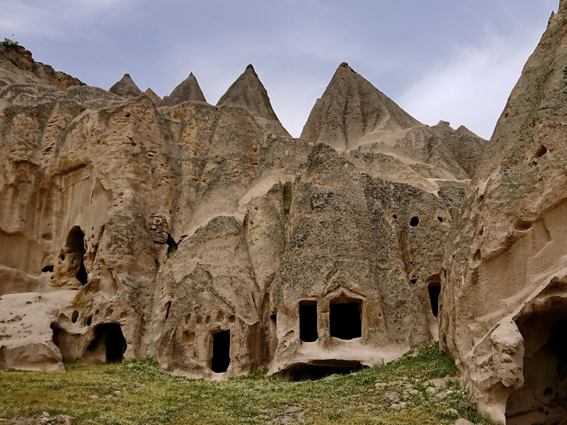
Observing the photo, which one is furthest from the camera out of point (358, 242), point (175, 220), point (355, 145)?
point (355, 145)

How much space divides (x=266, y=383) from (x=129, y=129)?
1324cm

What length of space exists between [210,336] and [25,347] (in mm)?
5218

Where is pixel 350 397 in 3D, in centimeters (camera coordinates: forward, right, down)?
(1337, 148, 411)

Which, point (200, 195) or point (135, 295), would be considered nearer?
point (135, 295)

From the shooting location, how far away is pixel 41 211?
26.0m

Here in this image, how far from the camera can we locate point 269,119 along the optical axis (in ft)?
122

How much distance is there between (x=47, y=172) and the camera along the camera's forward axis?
26277 millimetres

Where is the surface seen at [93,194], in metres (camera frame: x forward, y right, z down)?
(24.67, -7.51, -0.70)

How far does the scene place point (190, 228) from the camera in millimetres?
23823

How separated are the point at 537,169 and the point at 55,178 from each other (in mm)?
20287

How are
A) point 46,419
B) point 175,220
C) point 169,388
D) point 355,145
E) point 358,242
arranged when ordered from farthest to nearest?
point 355,145 > point 175,220 > point 358,242 > point 169,388 > point 46,419

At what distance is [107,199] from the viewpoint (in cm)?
2403

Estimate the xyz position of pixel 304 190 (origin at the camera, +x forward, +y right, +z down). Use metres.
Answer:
(21.02, 0.74, -0.75)

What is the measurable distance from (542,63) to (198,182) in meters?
14.7

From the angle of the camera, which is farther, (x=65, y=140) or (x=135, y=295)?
(x=65, y=140)

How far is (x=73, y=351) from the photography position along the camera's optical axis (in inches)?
796

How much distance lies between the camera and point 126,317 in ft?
67.9

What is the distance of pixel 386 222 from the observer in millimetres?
20204

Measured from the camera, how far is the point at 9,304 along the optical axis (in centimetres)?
1962

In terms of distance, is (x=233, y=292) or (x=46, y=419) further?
(x=233, y=292)

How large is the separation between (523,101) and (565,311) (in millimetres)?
5828

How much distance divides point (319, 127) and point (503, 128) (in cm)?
2177
